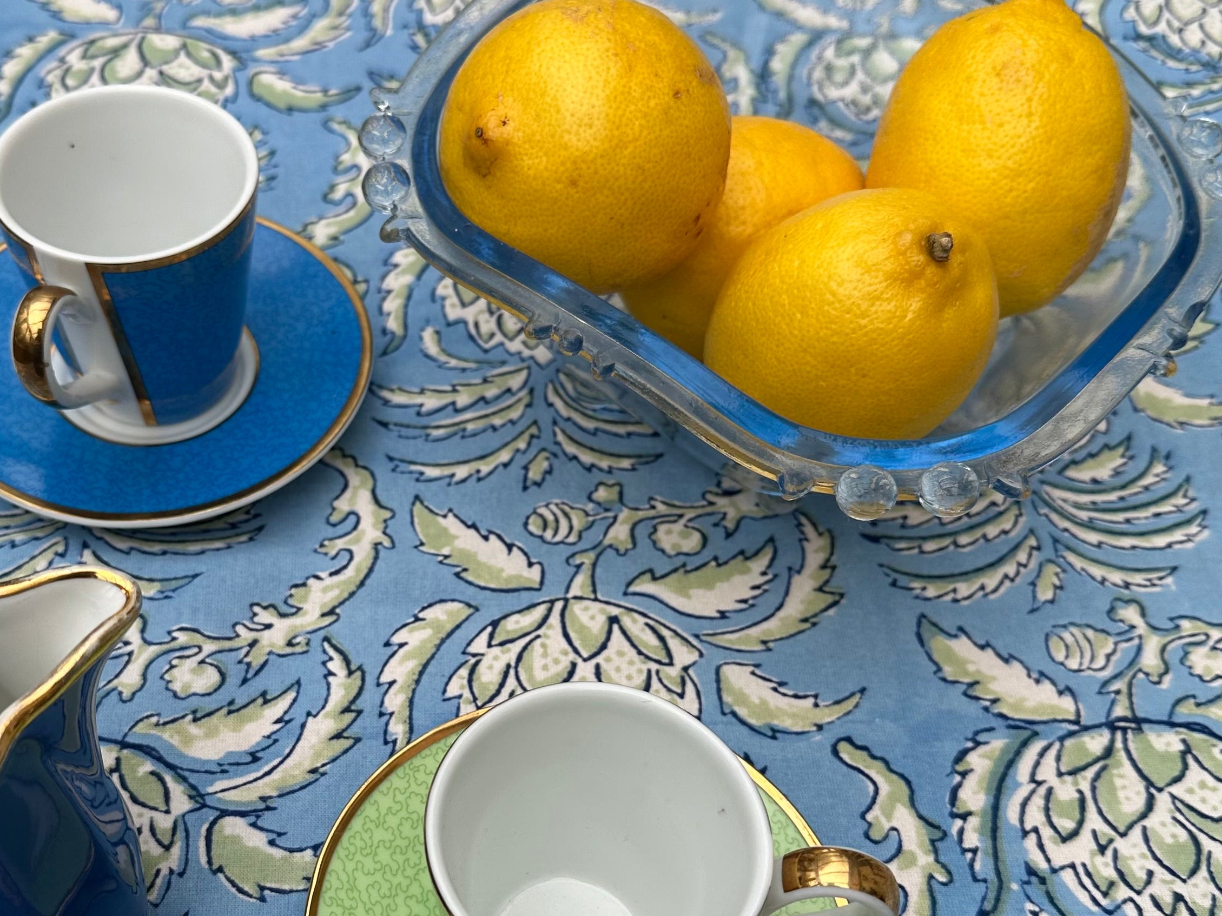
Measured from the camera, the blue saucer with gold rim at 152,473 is 46.6 centimeters away.
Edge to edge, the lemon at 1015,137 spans 6.9 centimeters.
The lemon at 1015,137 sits 42.3 centimeters from the camera.
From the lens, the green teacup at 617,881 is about 39.8 centimeters away.
